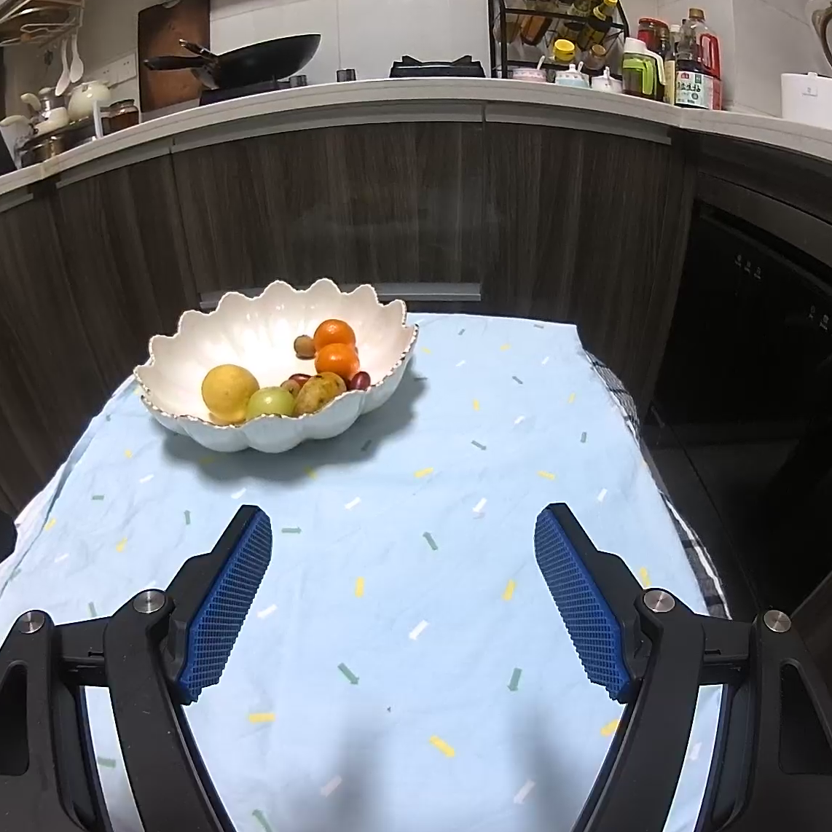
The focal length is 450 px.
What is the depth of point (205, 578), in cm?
7.9
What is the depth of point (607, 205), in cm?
70.5
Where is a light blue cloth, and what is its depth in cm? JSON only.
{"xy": [414, 511], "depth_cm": 32.4}
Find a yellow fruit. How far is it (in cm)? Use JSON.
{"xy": [227, 386], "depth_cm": 37.8}
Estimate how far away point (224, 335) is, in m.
0.50
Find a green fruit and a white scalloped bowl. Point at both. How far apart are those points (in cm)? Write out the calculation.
Green fruit: at (268, 399), depth: about 36.9 cm
White scalloped bowl: at (248, 331), depth: about 51.8 cm
Difference in the image plane: about 10.8 cm
Depth difference = 51.8 - 36.9 = 14.9 cm
Straight-line distance = sqrt(difference in the image plane^2 + depth difference^2) = sqrt(10.8^2 + 14.9^2) = 18.4 cm
